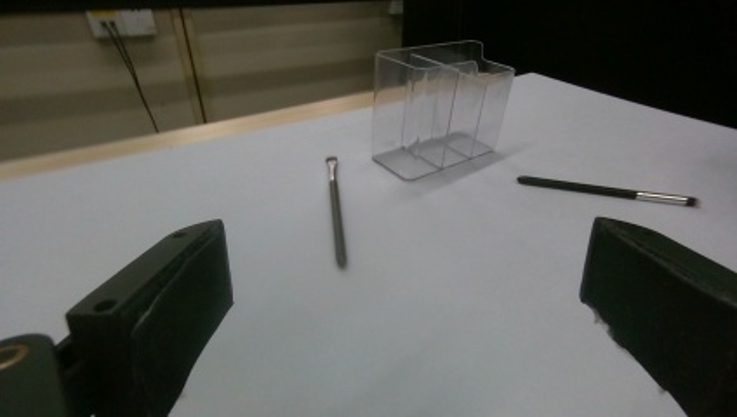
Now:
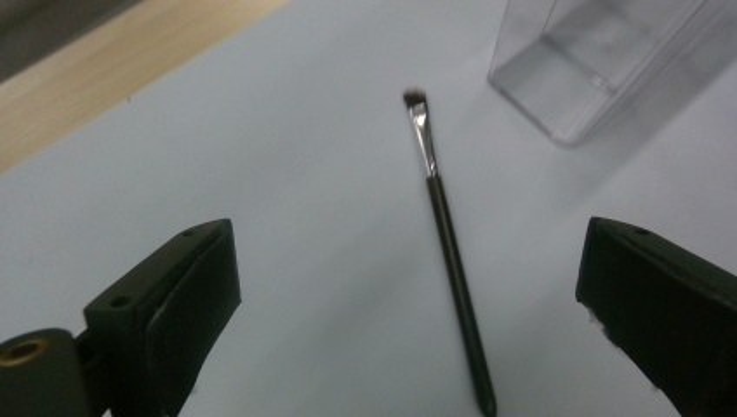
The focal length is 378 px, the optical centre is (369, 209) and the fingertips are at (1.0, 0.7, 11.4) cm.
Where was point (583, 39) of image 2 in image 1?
[424, 150]
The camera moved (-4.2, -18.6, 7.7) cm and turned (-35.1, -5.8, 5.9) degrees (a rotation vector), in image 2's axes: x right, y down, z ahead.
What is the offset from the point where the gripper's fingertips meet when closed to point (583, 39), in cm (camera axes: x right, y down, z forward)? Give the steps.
Same point in image 1: (424, 150)
Lens distortion: small
Corrected for the turn = (424, 150) rotated by (35.1, 5.8, -5.9) degrees = (470, -173)
Shift in y = -173 - 39 = -212 px
Pixels from centre = -173 - 209 = -382 px
Depth = (focal length × move down - pixels from centre × move ahead) / shift = (378 × (-18.6) - (-382) × 7.7) / (-212) = (-7030.8 - (-2941.4)) / (-212) = -4089.4 / (-212) = 19.3 cm
Right of the camera = (x - centre x) × depth / focal length = (583 - 369) × 19.3 / 378 = 10.9 cm
Down from the camera = (y - centre y) × depth / focal length = (39 - 209) × 19.3 / 378 = -8.7 cm
From the fingertips = (right, down, depth) - fingertips = (10.9, -8.7, 19.3) - (1.0, 0.7, 11.4) = (9.9, -9.4, 7.9) cm
Between the fingers? no
